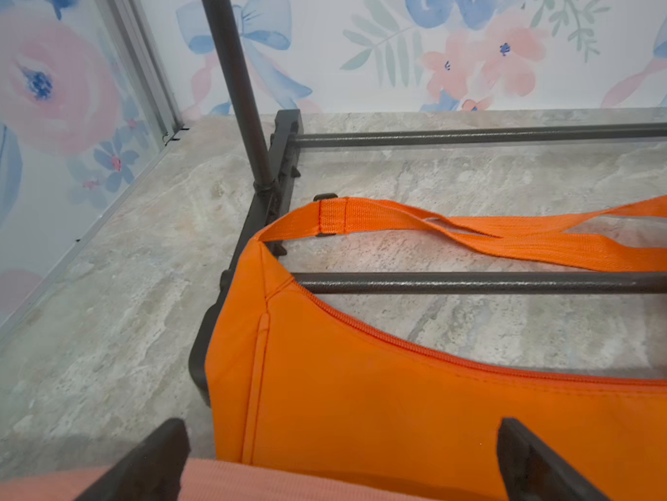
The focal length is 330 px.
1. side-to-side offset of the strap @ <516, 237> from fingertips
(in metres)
right by 0.12
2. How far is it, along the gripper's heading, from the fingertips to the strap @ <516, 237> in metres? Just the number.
0.15
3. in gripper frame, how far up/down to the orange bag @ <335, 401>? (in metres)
down by 0.04
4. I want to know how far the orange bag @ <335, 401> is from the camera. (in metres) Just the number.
0.15
